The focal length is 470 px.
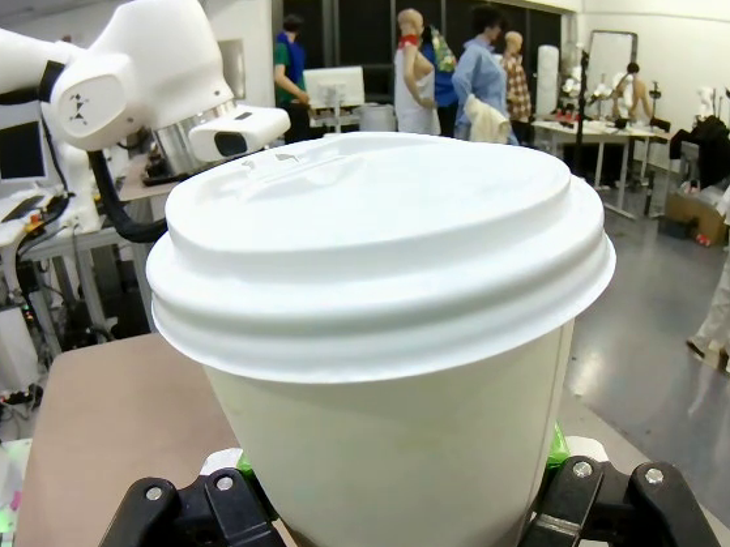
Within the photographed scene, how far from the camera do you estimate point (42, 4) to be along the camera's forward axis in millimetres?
4121

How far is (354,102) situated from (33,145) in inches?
136.42

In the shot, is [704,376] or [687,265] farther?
[687,265]

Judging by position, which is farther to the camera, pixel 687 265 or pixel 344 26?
pixel 344 26

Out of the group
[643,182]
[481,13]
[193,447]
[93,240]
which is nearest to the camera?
[193,447]

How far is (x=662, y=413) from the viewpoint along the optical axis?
178.6 centimetres

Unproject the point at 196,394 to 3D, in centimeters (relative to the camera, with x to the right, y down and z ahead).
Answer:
(-26.0, 18.5, 68.4)

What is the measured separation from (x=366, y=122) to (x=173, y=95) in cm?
451.3

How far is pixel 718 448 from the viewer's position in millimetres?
1524

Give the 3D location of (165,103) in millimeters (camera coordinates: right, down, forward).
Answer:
(-177, -150, 376)

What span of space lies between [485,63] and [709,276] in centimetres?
235.1

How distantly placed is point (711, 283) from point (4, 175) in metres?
5.043

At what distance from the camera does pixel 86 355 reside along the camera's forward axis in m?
0.781

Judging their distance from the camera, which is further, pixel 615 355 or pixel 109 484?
pixel 615 355

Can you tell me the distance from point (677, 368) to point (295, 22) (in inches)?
158.16

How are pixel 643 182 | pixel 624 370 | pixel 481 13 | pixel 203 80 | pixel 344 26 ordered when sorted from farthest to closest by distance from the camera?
pixel 344 26 → pixel 643 182 → pixel 481 13 → pixel 624 370 → pixel 203 80

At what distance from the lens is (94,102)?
1.082 feet

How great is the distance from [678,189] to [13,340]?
5.240 metres

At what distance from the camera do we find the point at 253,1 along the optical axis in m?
5.318

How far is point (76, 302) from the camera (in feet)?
7.588

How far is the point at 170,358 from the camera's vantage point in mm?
772

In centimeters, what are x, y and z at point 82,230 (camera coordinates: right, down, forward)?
(-123.6, -19.3, 182.4)

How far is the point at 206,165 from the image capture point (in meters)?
0.416
